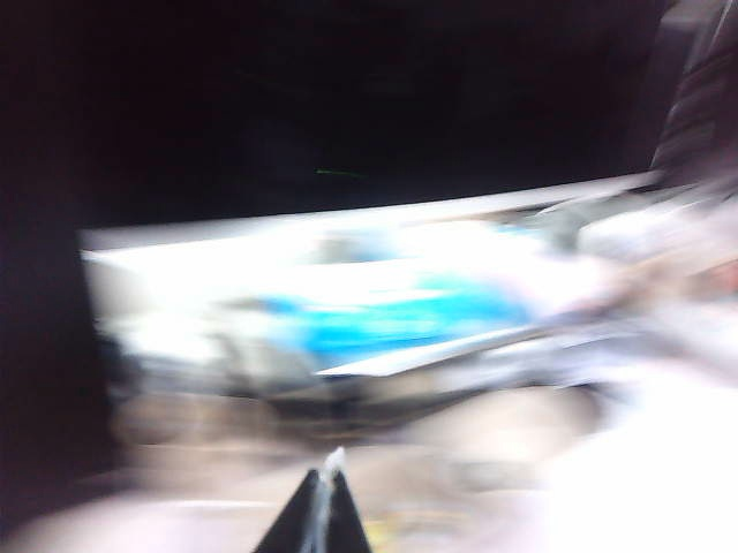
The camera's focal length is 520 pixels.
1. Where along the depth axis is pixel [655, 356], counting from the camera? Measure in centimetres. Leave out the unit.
77.5
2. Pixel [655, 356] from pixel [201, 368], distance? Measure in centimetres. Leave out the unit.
63.5
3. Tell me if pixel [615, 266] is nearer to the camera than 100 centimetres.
yes
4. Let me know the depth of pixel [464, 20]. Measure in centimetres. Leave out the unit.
50.9
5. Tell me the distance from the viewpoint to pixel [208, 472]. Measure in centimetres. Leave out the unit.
47.4
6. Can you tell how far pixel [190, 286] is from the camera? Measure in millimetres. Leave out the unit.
653
